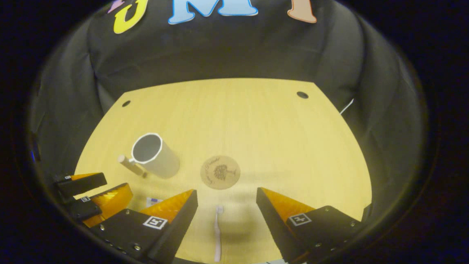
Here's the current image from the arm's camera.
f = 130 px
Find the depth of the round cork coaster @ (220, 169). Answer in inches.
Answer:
~10.4in
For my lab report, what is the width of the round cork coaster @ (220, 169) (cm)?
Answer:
~7.9cm
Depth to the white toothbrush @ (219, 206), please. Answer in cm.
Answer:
~21.6cm
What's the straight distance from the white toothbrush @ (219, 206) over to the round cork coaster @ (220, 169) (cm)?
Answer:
~8.6cm
